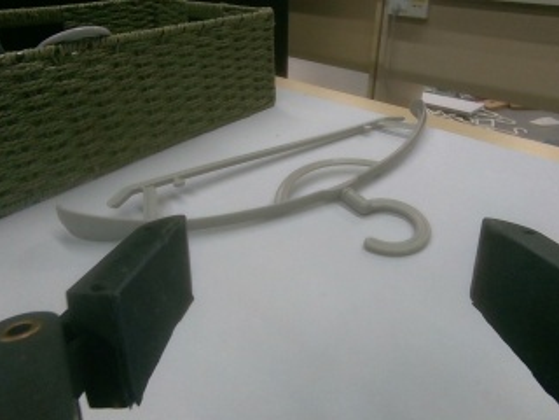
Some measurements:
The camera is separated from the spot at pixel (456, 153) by 40.3 cm.
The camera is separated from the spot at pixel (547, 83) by 133.6 cm.
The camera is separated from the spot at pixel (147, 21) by 59.1 cm.
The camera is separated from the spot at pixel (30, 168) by 33.1 cm.
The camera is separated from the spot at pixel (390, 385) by 19.6 cm.
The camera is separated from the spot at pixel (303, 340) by 22.1 cm.
